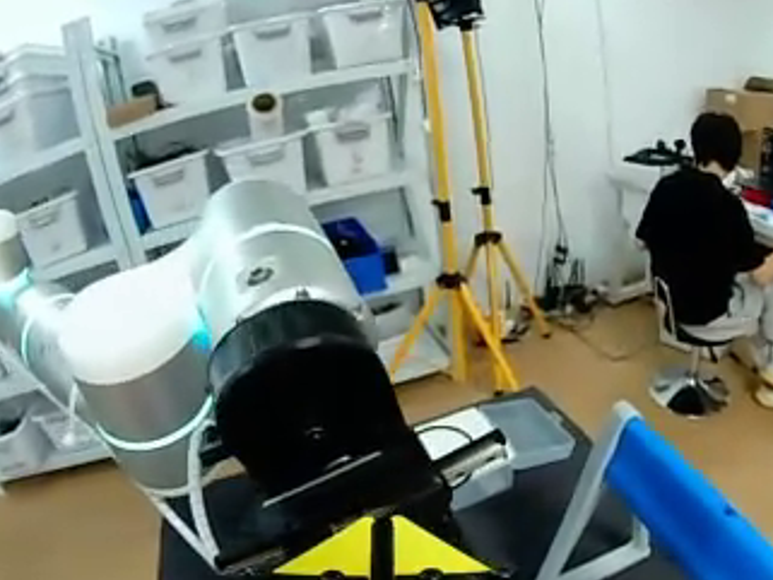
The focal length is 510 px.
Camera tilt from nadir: 67 degrees
